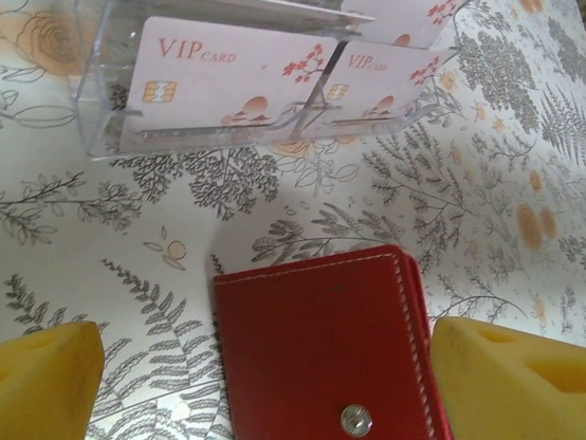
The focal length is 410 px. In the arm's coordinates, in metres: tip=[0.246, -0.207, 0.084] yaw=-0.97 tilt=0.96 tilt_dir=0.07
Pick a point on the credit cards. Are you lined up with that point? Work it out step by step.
Credit cards: pixel (214, 80)
Where the gripper would land if lowered straight down: (152, 335)
Error right in the picture ≈ 0.005 m
Error up in the picture ≈ 0.090 m
Picture right, in the arm's axes = (cos(yaw), sin(yaw)) = (cos(-0.97), sin(-0.97)) = (0.565, -0.825)
Picture up, in the arm's axes = (-sin(yaw), cos(yaw)) = (0.825, 0.565)
Move = error right · picture right + error up · picture up = 0.005 · (0.565, -0.825) + 0.090 · (0.825, 0.565) = (0.077, 0.047) m
Target = tip + move = (0.246, -0.207) + (0.077, 0.047) = (0.323, -0.160) m
Length of the move = √(0.077² + 0.047²) = 0.090 m
Lined up (within 0.02 m)? 0.090 ≥ 0.02, so no
